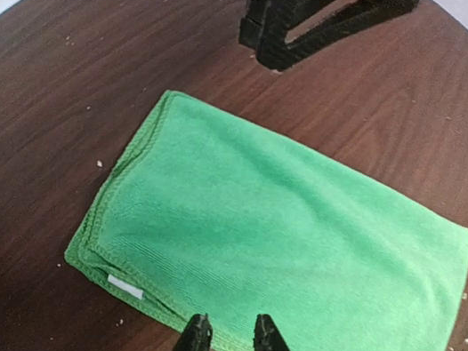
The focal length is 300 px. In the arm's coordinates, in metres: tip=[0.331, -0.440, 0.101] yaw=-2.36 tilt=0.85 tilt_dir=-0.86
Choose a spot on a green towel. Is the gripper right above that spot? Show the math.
Green towel: at (218, 218)
Where the gripper would land: (218, 315)
Gap right in the picture ≈ -0.001 m
Gap up in the picture ≈ 0.064 m
Picture right, in the arm's axes = (cos(yaw), sin(yaw)) = (cos(-2.36), sin(-2.36)) = (-0.710, -0.704)
Picture up, in the arm's axes = (-sin(yaw), cos(yaw)) = (0.704, -0.710)
Move = gap right · picture right + gap up · picture up = -0.001 · (-0.710, -0.704) + 0.064 · (0.704, -0.710) = (0.046, -0.045) m
Goal = tip + move = (0.331, -0.440) + (0.046, -0.045) = (0.377, -0.485) m
Distance to move = √(0.046² + (-0.045)²) = 0.064 m
Lined up (within 0.02 m)? 0.064 ≥ 0.02, so no
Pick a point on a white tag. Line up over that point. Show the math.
White tag: at (133, 291)
Where the gripper would land: (218, 315)
Gap right in the picture ≈ -0.054 m
Gap up in the picture ≈ 0.014 m
Picture right, in the arm's axes = (cos(yaw), sin(yaw)) = (cos(-2.36), sin(-2.36)) = (-0.710, -0.704)
Picture up, in the arm's axes = (-sin(yaw), cos(yaw)) = (0.704, -0.710)
Move = gap right · picture right + gap up · picture up = -0.054 · (-0.710, -0.704) + 0.014 · (0.704, -0.710) = (0.048, 0.028) m
Goal = tip + move = (0.331, -0.440) + (0.048, 0.028) = (0.379, -0.412) m
Distance to move = √(0.048² + 0.028²) = 0.056 m
Already lined up (within 0.02 m)? 0.056 ≥ 0.02, so no
